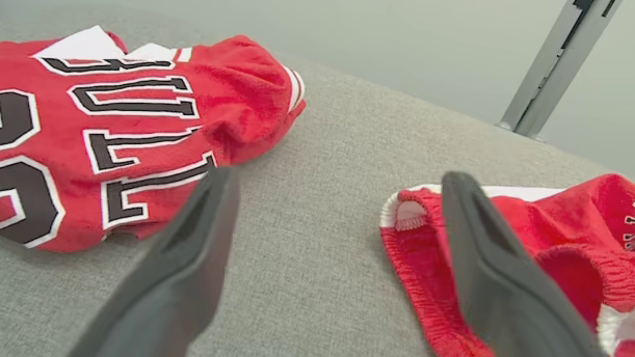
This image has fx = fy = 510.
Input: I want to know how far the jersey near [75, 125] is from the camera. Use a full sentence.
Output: The z-distance from the camera to the jersey near [75, 125] is 241 mm.
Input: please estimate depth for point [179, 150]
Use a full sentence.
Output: Point [179, 150] has a depth from the camera of 254 mm.
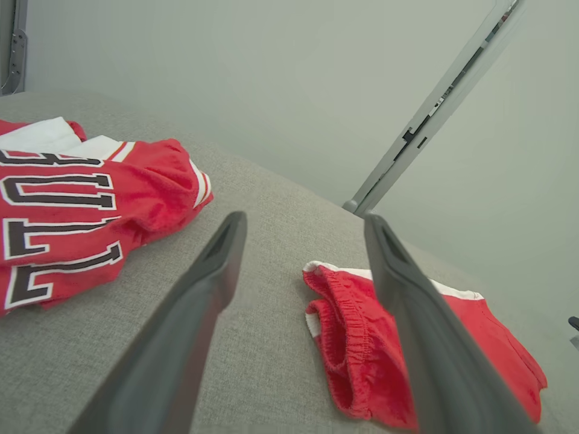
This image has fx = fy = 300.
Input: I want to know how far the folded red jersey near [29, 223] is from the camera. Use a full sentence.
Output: The z-distance from the camera to the folded red jersey near [29, 223] is 172 mm.
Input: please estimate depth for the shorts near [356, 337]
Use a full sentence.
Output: The shorts near [356, 337] has a depth from the camera of 225 mm.
